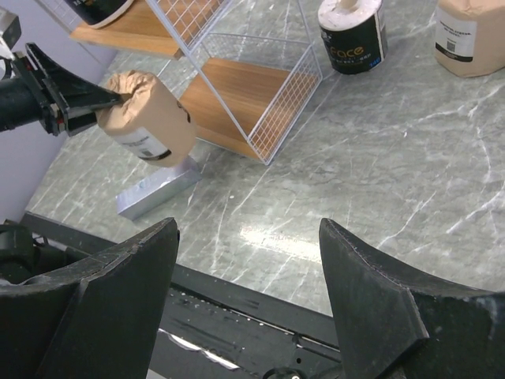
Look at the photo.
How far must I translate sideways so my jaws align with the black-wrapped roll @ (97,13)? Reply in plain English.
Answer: The left/right displacement of the black-wrapped roll @ (97,13) relative to the tool tip is 22.2 cm left.
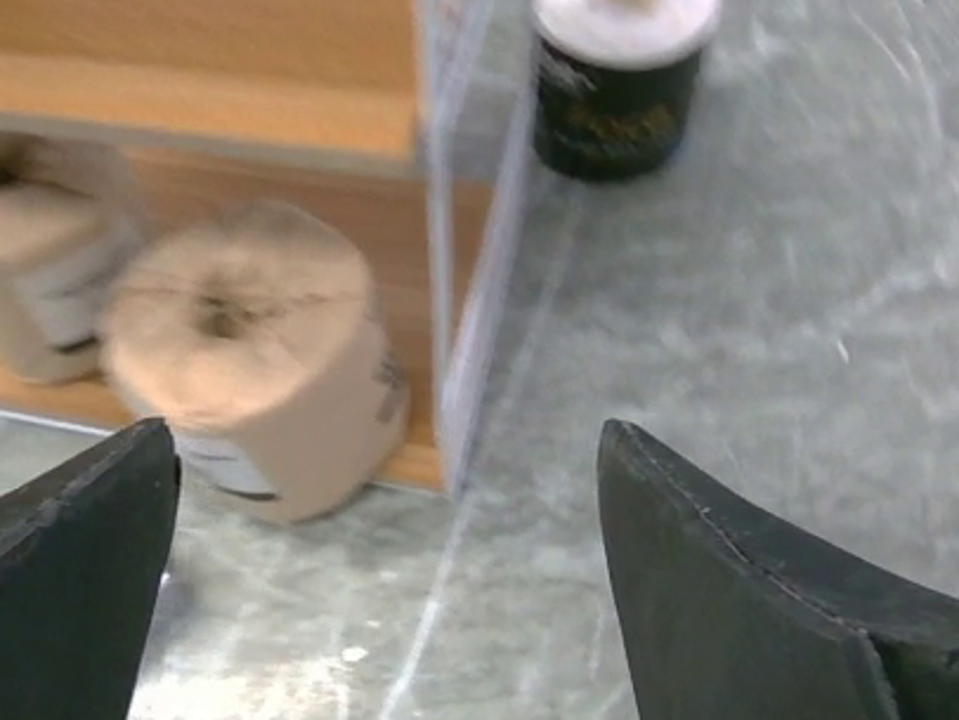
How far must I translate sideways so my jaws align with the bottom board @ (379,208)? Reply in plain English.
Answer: The left/right displacement of the bottom board @ (379,208) relative to the tool tip is 1.9 cm left.
